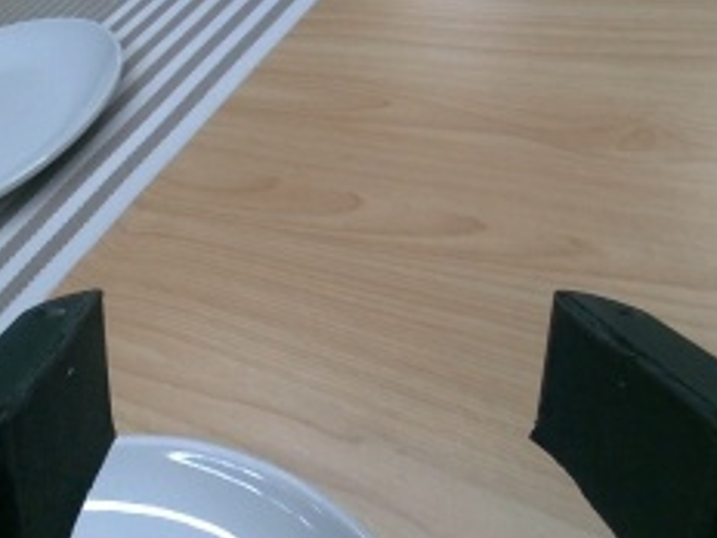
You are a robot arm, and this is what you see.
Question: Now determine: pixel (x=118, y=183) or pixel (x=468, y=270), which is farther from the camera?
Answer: pixel (x=118, y=183)

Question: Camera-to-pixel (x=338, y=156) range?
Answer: 29.6 cm

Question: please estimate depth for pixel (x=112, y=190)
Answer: 31.1 cm

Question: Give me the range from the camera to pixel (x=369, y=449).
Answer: 19.9 cm

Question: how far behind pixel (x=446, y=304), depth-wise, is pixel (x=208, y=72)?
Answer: 13.7 cm

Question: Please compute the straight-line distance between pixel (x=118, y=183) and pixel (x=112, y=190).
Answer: 0.5 cm

